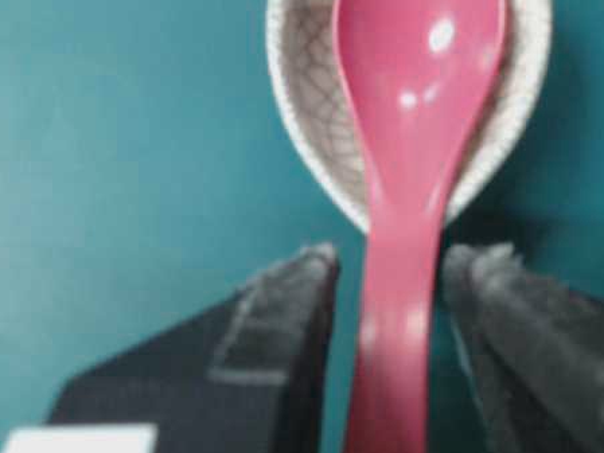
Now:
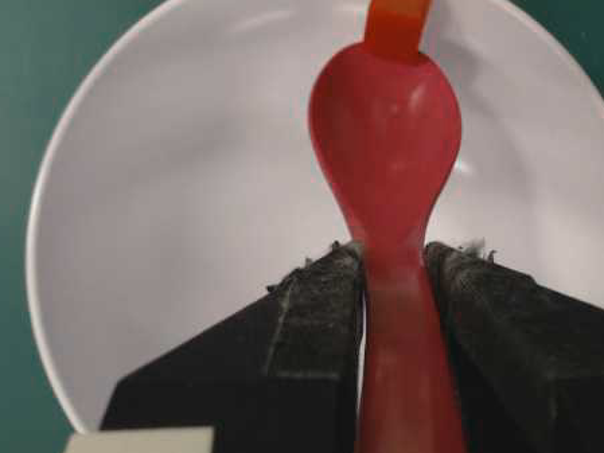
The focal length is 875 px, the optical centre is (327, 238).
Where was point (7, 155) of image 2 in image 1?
out of view
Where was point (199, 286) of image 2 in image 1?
out of view
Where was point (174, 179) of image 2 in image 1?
out of view
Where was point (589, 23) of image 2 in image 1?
out of view
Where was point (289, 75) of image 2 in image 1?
out of view
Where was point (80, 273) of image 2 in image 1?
out of view
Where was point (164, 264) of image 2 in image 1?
out of view
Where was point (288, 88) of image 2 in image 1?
out of view
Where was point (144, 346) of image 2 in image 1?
out of view
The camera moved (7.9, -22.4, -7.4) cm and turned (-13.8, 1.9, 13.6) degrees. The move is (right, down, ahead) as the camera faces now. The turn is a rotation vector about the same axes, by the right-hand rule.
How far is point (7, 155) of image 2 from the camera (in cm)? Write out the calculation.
Match in image 1: out of view, so can't triangulate
Depth: about 30.2 cm
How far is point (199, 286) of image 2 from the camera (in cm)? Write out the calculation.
Match in image 1: out of view, so can't triangulate
Depth: about 27.4 cm
